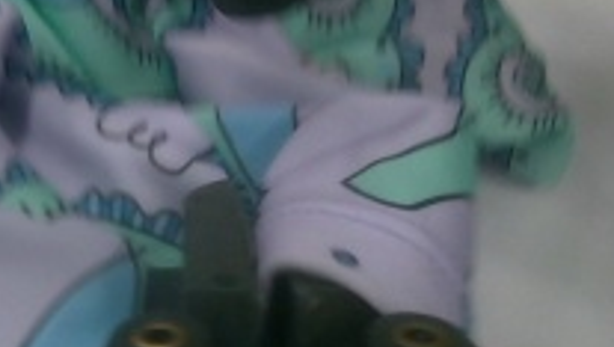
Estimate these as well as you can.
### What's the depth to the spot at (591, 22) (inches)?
9.9

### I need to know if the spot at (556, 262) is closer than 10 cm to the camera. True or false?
False

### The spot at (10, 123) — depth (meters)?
0.133

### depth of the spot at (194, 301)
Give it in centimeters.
7.7

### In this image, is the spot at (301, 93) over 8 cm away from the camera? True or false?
True

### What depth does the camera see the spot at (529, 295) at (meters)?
0.165

